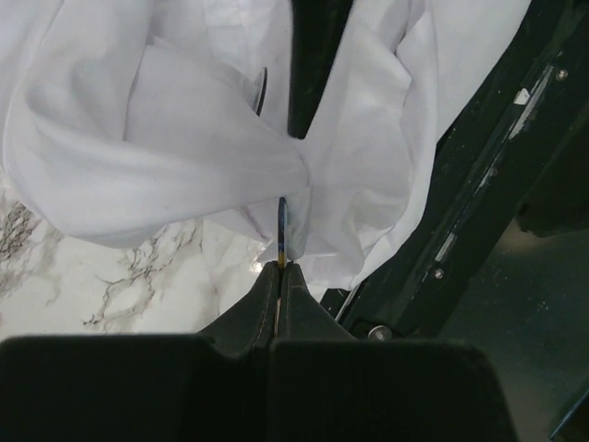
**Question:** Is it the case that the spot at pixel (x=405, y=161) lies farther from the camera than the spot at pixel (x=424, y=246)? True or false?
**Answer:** false

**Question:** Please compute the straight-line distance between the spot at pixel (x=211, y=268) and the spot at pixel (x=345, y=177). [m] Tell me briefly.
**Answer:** I get 0.16 meters.

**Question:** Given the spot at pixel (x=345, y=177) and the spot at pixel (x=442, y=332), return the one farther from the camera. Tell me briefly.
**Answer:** Looks like the spot at pixel (x=442, y=332).

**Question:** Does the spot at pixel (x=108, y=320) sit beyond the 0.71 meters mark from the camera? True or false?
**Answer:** false

